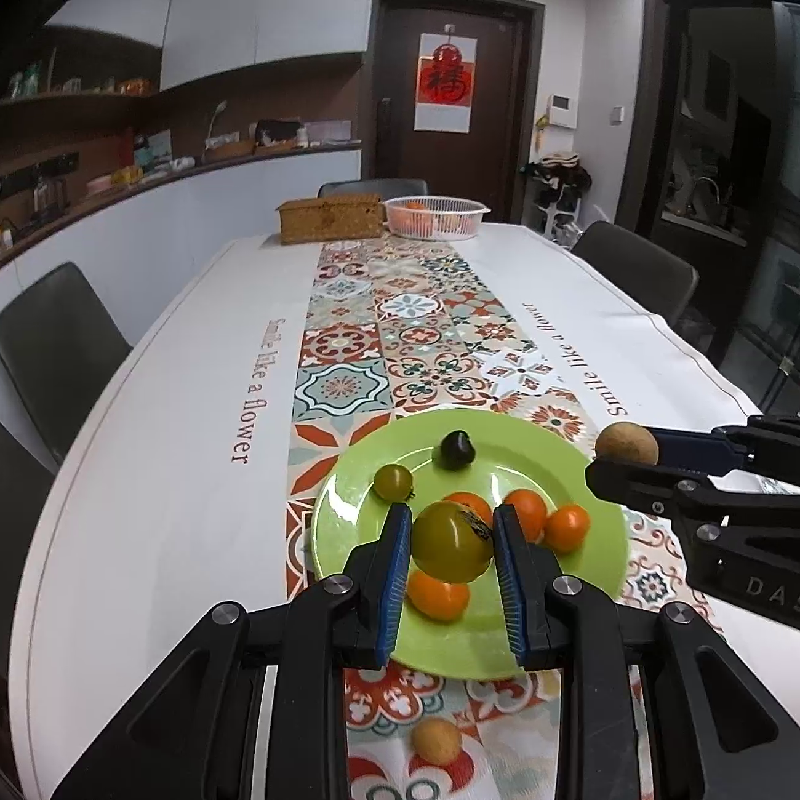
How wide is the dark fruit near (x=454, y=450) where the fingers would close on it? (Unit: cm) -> Looks like 3.0 centimeters.
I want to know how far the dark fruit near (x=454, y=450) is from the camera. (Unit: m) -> That's 0.287 meters.
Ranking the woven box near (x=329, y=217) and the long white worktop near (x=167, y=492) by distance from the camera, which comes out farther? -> Probably the woven box.
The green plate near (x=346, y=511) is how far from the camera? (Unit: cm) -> Maybe 24.7 centimeters.
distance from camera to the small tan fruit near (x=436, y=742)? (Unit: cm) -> About 13.5 centimeters from the camera.
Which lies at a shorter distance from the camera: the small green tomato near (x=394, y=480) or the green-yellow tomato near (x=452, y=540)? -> The green-yellow tomato is in front.
